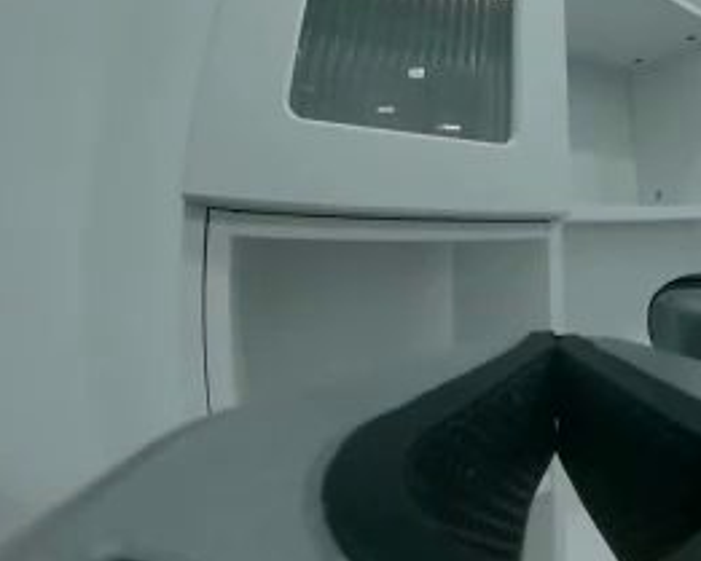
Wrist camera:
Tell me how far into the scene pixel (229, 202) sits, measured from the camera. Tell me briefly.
Seen from the camera, pixel (229, 202) lies at a depth of 27.9 cm.
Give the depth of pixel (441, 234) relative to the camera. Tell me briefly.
From the lens, pixel (441, 234) is about 31.1 cm away.
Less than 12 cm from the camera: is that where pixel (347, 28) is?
no
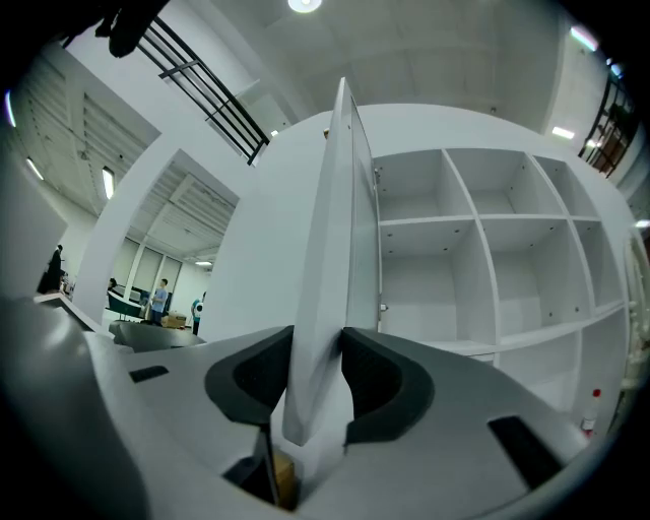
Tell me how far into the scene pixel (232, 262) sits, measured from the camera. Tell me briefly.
Seen from the camera, pixel (232, 262) lies at a depth of 104.7 cm.
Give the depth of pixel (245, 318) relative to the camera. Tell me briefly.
From the lens, pixel (245, 318) is about 78.8 cm away.
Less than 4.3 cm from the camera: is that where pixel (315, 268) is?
no
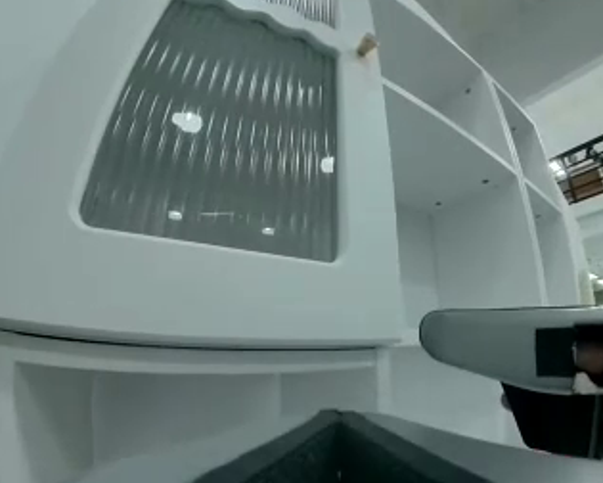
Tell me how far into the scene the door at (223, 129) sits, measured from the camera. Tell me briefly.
Seen from the camera, the door at (223, 129) lies at a depth of 21.5 cm.
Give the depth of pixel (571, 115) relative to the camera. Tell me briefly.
From the lens, pixel (571, 115) is about 331.0 cm away.
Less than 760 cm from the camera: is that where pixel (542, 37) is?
yes
